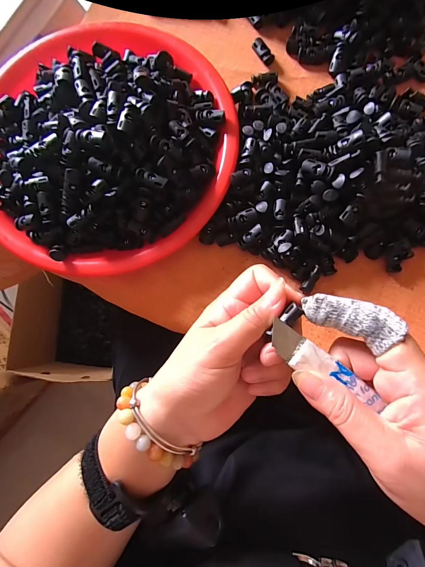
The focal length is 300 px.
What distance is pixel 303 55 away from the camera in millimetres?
307

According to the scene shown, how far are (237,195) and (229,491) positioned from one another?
26.6 cm

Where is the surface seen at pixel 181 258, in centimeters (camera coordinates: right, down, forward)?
(-2.9, -2.4, 28.0)

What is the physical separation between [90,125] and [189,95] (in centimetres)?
10.4

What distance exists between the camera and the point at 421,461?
140mm

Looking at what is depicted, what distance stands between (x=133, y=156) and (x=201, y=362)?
18.3cm

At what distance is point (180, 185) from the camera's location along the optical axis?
0.26 metres

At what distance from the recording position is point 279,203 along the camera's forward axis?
0.27 meters

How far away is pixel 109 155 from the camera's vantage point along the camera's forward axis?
239 mm

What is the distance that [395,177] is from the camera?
0.25 metres

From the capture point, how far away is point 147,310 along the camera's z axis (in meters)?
0.29

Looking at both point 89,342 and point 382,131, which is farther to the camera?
point 89,342

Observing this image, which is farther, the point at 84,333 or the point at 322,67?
the point at 84,333

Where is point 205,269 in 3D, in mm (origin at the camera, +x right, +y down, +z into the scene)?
(-6, -13, 281)

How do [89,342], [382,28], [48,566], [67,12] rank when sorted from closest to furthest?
[48,566] < [382,28] < [67,12] < [89,342]

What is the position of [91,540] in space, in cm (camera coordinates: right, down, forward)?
(-8.3, 17.7, 20.3)

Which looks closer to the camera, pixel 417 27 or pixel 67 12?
pixel 417 27

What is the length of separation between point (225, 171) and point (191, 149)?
0.04 metres

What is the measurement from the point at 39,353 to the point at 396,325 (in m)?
0.73

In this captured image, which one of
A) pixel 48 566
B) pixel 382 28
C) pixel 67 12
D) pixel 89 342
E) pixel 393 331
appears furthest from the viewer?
pixel 89 342

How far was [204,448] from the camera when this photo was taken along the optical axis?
0.30 meters

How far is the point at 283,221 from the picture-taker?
0.27 metres

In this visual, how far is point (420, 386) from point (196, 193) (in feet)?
0.70
